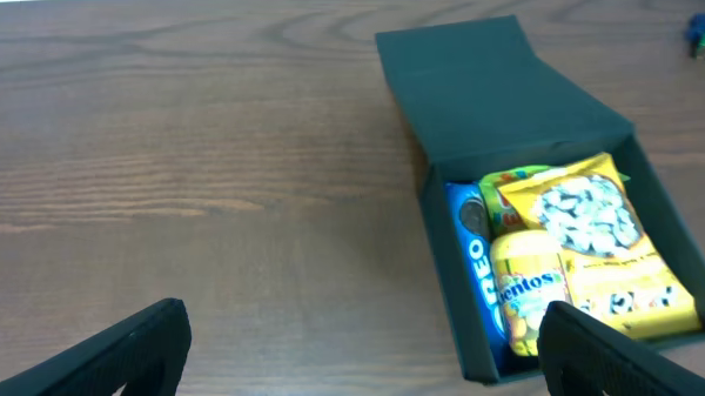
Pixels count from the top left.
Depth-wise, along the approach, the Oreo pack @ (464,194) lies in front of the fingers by 25.2 cm.
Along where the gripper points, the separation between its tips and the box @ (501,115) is 31.3 cm.
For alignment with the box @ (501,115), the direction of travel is right.
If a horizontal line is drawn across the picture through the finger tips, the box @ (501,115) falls above it.
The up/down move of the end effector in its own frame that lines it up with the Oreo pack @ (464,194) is 9.6 cm down.
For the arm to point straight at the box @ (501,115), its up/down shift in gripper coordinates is 3.6 cm down.
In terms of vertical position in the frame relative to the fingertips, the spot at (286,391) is further down.
